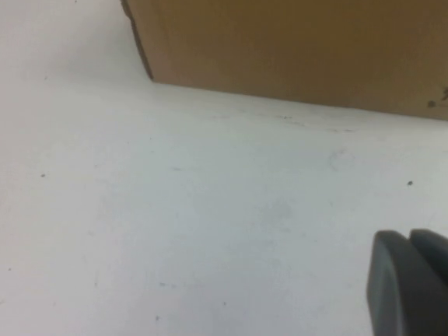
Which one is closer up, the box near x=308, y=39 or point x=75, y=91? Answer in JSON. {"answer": "box near x=308, y=39"}
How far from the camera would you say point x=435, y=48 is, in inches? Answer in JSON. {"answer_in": 13.3}
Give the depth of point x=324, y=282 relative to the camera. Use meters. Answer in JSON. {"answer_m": 0.293}
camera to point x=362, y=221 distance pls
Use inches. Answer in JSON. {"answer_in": 12.7}
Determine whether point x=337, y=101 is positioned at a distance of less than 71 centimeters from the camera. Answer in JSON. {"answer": true}
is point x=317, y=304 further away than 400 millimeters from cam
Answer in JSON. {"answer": false}
